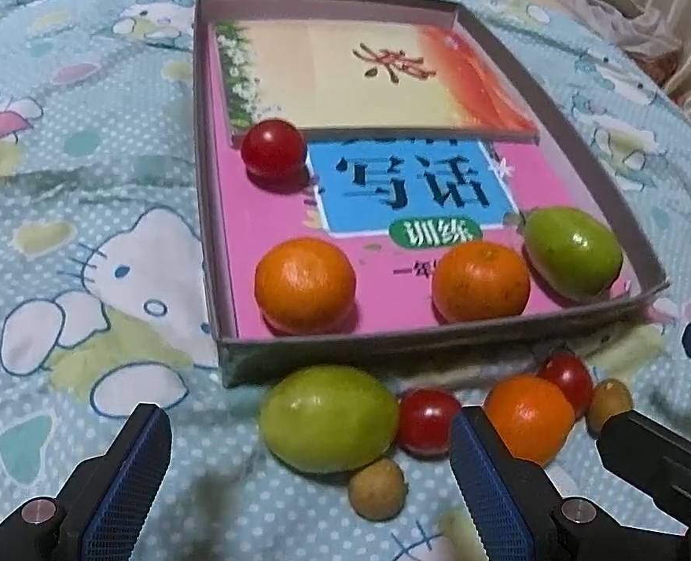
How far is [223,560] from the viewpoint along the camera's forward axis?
0.136m

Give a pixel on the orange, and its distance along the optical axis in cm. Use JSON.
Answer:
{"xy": [531, 417], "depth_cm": 17.6}

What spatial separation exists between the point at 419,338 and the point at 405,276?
0.051 metres

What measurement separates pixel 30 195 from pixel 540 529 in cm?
24.5

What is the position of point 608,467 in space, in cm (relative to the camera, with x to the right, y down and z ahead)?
(7.4, 5.2, 11.5)

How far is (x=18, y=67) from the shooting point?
0.250 m

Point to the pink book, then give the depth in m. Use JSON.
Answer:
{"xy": [387, 252], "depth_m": 0.226}

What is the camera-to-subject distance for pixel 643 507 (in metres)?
0.182

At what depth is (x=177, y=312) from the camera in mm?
190

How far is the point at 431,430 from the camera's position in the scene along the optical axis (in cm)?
17.4

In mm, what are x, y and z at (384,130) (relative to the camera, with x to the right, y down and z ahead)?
(23, -86, 271)

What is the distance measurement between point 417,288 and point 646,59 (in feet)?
4.421

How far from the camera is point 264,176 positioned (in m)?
0.240

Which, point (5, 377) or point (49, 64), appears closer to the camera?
point (5, 377)

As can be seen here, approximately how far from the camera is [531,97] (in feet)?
1.020

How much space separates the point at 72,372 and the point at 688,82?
165.3 centimetres

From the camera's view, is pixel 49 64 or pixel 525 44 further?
pixel 525 44

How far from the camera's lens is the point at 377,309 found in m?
0.206

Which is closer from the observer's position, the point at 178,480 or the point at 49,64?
the point at 178,480
